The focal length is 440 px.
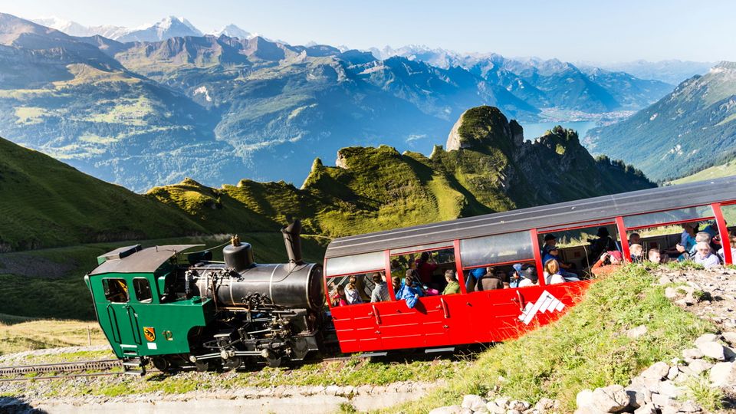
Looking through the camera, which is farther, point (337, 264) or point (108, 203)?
point (108, 203)

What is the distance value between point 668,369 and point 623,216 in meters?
6.70

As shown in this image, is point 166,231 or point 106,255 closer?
point 106,255

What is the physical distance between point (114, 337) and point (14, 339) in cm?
1278

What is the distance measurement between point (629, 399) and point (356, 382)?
905 centimetres

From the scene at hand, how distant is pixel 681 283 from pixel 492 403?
5.11 meters

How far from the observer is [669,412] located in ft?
19.2

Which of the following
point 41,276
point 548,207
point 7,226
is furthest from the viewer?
point 7,226

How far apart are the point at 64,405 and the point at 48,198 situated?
6429 centimetres

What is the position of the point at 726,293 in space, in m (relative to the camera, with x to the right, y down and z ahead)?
(7.31, 1.76, 9.02)

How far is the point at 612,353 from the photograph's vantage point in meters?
7.77

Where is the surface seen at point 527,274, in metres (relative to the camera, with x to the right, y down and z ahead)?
(4.73, 1.98, 13.08)

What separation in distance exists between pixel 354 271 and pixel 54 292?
37.0m

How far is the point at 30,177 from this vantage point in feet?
232

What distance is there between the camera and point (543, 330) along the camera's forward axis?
11.3 metres

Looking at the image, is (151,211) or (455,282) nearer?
(455,282)

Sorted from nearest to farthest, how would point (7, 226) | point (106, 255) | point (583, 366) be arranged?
point (583, 366)
point (106, 255)
point (7, 226)

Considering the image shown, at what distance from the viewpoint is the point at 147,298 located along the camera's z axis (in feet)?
54.0

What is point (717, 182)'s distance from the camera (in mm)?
12867

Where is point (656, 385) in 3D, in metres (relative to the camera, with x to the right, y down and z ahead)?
(4.26, 2.63, 6.53)

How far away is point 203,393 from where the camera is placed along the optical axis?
15312 millimetres

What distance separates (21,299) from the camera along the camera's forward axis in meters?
37.4

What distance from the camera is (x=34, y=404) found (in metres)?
17.0
